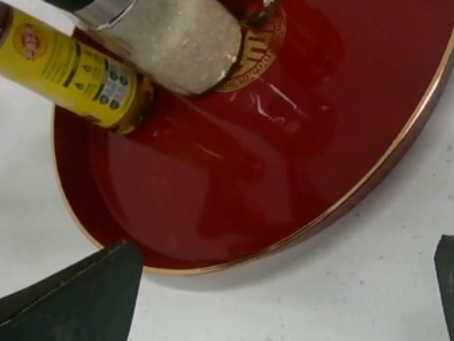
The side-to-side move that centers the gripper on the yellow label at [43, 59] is 140 mm left.
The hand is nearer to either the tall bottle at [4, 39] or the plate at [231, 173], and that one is the plate.
